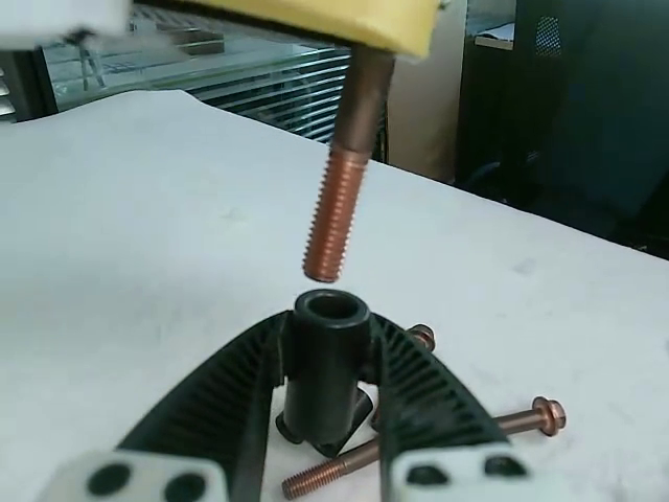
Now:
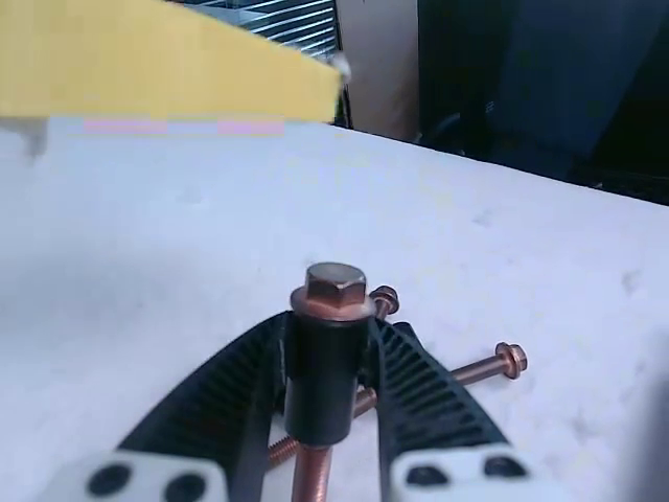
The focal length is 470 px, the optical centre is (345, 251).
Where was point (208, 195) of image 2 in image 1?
[250, 217]
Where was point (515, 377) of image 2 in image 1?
[553, 434]
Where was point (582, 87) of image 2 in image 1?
[631, 147]
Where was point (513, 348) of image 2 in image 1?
[552, 404]
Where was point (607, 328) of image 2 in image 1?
[650, 393]
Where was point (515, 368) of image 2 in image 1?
[554, 425]
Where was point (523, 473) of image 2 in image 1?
on the gripper
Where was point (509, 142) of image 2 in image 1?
[551, 195]
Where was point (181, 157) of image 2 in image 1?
[226, 179]
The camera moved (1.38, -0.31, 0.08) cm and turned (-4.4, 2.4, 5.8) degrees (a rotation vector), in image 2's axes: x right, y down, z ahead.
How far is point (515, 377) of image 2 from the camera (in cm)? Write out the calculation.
In image 1: (553, 434)
Lens distortion: small
Without the rotation = (553, 434) rotated by (4.4, -2.4, -5.8) degrees = (540, 371)
Disparity in x = 540 - 515 = 25 px
Pixels from centre = 540 - 345 = 195 px
Depth = (focal length · move right - pixels from centre · move ahead) / disparity = (470 · 1.38 - 195 · 0.08) / 25 = (648.6 - 15.6) / 25 = 633 / 25 = 25.3 cm
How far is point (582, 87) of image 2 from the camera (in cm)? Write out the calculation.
In image 1: (631, 147)
Lens distortion: small
Without the rotation = (631, 147) rotated by (4.4, -2.4, -5.8) degrees = (597, 84)
Disparity in x = 597 - 582 = 15 px
Pixels from centre = 597 - 345 = 252 px
Depth = (focal length · move right - pixels from centre · move ahead) / disparity = (470 · 1.38 - 252 · 0.08) / 15 = (648.6 - 20.16) / 15 = 628.44 / 15 = 41.9 cm
